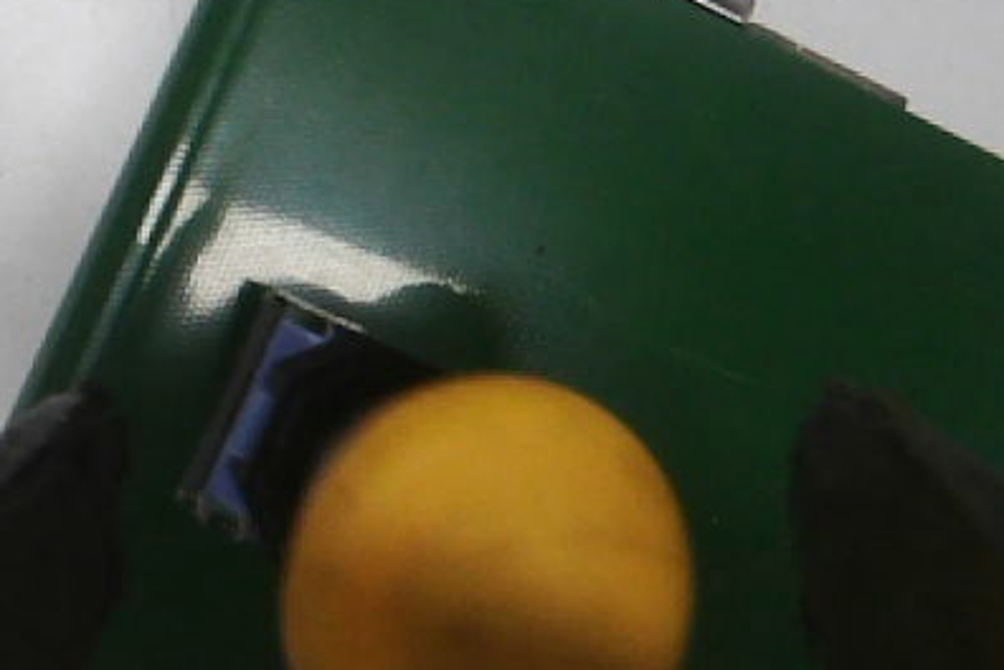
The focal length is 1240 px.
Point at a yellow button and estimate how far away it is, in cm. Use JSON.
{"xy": [485, 595], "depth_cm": 12.1}
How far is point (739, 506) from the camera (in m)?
0.20
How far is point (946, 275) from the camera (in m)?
0.21
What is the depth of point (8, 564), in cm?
9.5
